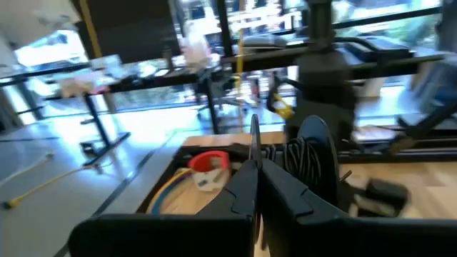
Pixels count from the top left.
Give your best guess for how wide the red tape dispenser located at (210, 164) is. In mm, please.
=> The red tape dispenser located at (210, 164): about 86 mm.
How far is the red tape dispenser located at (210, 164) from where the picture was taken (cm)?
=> The depth is 55.3 cm.
